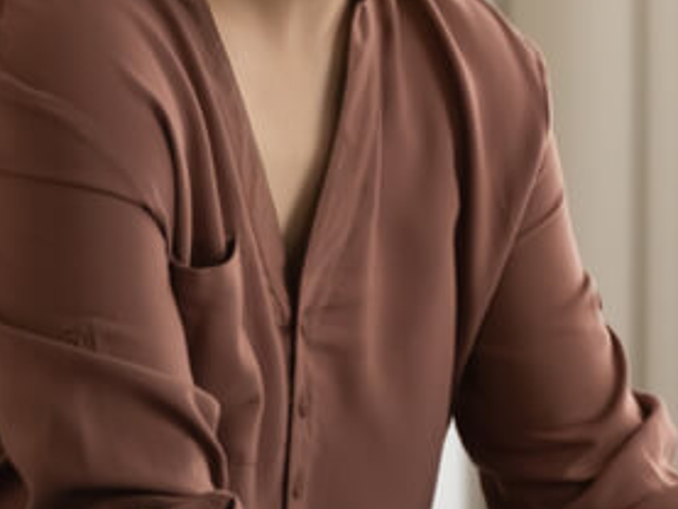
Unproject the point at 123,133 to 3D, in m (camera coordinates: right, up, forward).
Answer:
(-0.10, 0.05, 1.20)

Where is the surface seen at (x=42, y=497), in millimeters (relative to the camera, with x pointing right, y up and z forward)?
(-129, -107, 1174)

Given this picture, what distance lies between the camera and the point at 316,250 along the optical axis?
133cm

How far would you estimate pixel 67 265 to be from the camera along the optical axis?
1173 mm

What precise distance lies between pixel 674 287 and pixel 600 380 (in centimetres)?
186

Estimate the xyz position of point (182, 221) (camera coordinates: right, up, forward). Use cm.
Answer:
(-7, 2, 125)

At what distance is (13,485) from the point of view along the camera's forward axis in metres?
1.25

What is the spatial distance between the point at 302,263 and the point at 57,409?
0.71ft

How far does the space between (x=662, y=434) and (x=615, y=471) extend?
0.20ft

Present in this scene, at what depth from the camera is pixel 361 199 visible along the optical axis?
137cm

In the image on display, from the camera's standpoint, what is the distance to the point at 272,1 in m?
1.36

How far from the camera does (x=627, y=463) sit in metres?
1.41

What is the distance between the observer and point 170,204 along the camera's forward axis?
1.23m

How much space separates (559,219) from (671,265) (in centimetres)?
184

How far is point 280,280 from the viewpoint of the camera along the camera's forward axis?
4.34 ft

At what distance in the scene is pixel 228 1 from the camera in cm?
134
